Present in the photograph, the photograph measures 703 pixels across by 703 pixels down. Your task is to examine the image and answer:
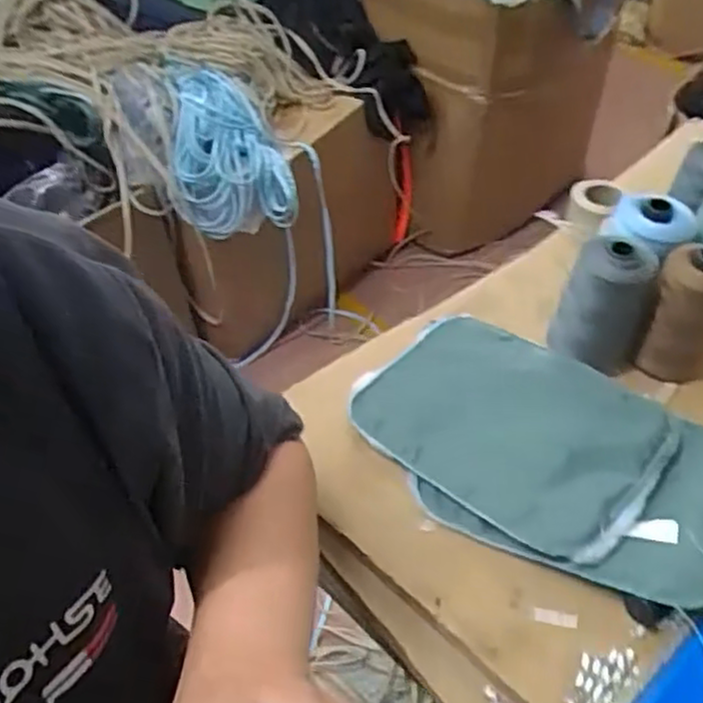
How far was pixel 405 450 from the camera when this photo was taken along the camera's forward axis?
0.55 m

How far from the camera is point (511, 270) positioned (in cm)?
73.5

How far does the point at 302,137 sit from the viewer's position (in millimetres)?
1400

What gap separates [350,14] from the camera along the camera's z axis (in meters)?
1.57

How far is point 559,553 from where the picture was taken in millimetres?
487

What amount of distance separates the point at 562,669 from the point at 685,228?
37.0 centimetres

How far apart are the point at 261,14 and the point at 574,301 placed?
1.25m

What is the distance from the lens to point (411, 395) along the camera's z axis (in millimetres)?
599

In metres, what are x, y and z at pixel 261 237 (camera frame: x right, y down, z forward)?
(-0.170, -0.215, 1.336)

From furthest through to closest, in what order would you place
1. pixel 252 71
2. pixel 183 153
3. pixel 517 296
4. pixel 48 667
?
pixel 252 71 > pixel 183 153 > pixel 517 296 > pixel 48 667

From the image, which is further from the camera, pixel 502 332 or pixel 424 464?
pixel 502 332

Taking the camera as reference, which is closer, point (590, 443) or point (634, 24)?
point (590, 443)

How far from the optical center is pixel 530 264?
73.2cm

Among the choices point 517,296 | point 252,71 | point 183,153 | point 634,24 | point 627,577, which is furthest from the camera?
point 634,24

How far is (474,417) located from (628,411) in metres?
0.12

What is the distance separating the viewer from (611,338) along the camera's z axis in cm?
61.0

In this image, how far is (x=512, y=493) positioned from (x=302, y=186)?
40.91 inches

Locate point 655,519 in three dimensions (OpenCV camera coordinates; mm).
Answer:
(214, 118, 500)

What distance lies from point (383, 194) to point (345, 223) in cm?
16.1

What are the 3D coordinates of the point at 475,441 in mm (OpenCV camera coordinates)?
(96, 70, 552)

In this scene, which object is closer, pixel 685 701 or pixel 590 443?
pixel 685 701

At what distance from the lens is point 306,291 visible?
166.5 centimetres

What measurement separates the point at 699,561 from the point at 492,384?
0.20 m
